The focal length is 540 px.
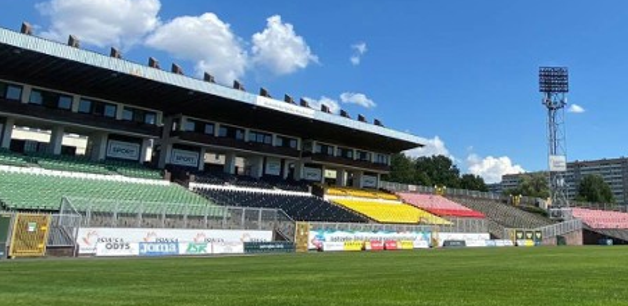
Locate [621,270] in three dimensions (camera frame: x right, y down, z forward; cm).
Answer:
(1094, 419, 2051)

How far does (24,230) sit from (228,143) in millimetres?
32655

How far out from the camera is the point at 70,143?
218 feet

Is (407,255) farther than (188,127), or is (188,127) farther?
(188,127)

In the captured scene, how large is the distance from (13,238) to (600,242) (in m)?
75.7

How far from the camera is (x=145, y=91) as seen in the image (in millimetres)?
49409

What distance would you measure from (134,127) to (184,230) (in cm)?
1966

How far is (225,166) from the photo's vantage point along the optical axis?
61853mm

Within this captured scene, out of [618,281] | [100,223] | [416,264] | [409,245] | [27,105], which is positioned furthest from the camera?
[409,245]

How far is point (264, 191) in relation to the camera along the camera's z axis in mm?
60272

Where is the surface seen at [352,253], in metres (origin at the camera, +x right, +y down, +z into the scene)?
(2.65, 7.14, 38.75)

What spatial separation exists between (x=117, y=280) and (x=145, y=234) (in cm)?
1796

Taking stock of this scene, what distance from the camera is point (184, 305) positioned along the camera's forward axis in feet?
34.6

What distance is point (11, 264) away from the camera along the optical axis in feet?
73.0

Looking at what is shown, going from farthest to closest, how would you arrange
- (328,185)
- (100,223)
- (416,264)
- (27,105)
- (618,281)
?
(328,185), (27,105), (100,223), (416,264), (618,281)

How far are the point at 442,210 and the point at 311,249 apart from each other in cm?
3852

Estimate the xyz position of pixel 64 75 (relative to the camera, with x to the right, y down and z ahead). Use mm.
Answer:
(-21508, -6645, 44454)

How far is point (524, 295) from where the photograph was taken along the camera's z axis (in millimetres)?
11942

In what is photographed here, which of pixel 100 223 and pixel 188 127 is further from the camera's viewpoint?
pixel 188 127

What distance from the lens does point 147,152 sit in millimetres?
54574

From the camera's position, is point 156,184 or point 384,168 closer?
point 156,184

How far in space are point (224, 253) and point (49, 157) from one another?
64.7 feet

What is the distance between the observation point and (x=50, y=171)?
141 feet
